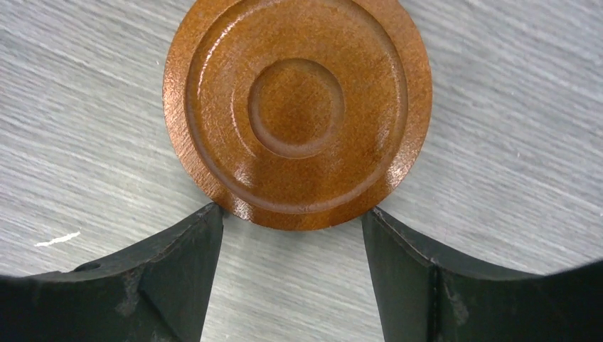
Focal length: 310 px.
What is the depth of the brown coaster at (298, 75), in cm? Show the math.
Physical span ≈ 10.7 cm
Edge pixels: (165, 115), (429, 115)
Span in pixels = 429 − 165 = 264 px
Depth = focal length × physical span / span in pixels = 310 × 10.7 / 264 = 12.6 cm
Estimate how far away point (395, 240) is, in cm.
9.9
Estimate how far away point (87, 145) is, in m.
0.143
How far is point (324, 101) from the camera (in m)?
0.128
